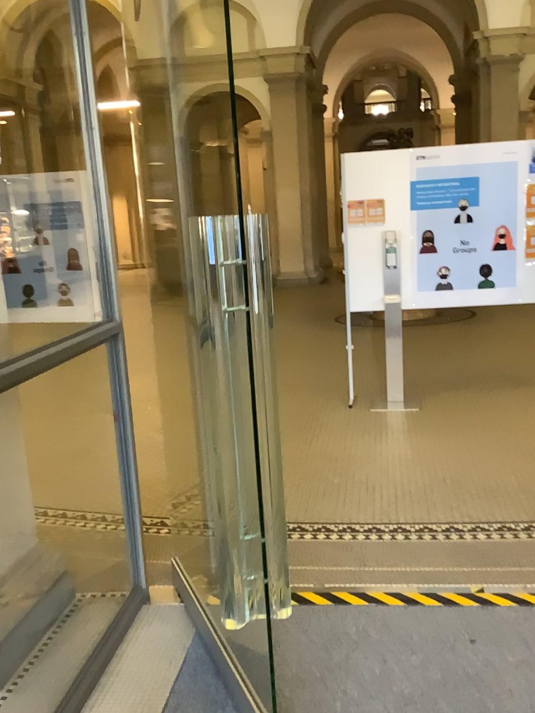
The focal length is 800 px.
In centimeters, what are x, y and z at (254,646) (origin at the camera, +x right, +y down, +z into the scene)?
(-4, 97, 266)

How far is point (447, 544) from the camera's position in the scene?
3.62m

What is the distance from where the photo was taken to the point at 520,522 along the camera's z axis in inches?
149

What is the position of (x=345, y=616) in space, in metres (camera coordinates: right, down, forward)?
(0.30, 0.99, 3.02)

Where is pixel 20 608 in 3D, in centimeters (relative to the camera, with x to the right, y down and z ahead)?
(-90, 92, 292)

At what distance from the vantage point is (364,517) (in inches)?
156

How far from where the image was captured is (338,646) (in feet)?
9.23

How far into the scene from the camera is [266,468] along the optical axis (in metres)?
2.18

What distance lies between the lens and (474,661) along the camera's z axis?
2.67 m

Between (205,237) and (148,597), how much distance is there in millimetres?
1728

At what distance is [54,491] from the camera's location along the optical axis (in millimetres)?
4529

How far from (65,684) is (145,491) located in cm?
89

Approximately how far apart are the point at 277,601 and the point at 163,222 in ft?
5.14

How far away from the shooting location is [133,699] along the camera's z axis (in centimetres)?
257

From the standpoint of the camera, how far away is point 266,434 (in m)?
2.17
